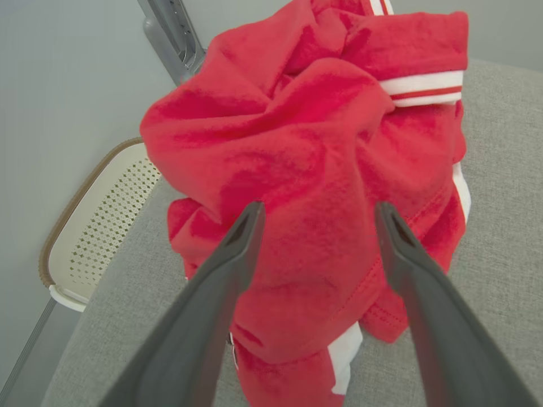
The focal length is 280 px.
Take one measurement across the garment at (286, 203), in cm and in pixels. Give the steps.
True span ≈ 19.6 cm
Endpoints: (169, 205), (470, 201)
Span in pixels = √((470 - 169)² + (205 - 201)²) = 301 px
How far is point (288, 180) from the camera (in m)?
0.117
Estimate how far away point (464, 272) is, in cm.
18.6
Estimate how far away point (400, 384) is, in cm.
16.1
